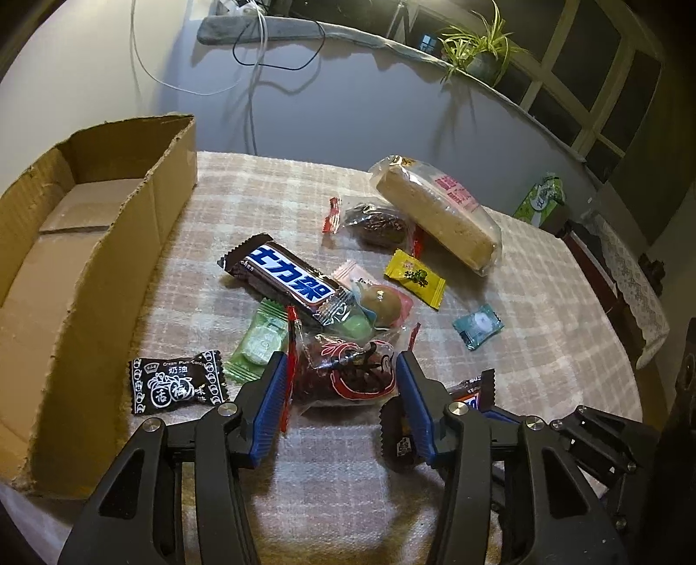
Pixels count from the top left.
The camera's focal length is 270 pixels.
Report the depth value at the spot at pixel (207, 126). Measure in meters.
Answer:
0.529
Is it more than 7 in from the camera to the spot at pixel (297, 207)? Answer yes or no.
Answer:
yes
